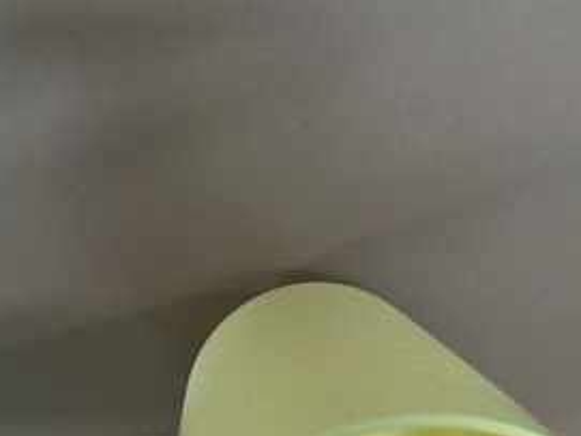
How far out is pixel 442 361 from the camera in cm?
14.6

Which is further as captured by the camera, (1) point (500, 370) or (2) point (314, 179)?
(1) point (500, 370)

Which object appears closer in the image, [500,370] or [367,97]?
[367,97]

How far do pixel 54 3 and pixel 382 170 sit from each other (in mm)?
82

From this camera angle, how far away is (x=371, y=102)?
0.19 metres

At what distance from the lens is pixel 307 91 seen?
183mm

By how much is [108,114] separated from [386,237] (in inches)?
2.80

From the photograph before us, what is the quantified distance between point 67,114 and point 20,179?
0.057ft

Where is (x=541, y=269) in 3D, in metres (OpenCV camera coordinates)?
(0.062, 0.013, 0.212)

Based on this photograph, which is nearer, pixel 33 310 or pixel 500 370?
pixel 33 310

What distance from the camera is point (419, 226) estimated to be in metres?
0.20

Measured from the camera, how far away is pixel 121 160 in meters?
0.18

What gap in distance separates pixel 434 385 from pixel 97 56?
95mm

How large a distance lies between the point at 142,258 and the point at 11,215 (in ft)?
0.10

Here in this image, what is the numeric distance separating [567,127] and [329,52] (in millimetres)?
62

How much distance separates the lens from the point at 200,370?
0.18 m

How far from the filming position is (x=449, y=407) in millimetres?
118

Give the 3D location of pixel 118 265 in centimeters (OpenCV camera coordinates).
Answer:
(-3.9, 1.1, 18.6)

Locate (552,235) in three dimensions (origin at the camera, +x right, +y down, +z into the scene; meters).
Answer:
(0.064, 0.004, 0.209)

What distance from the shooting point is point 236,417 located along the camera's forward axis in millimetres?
131

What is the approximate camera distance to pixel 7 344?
18.7 centimetres
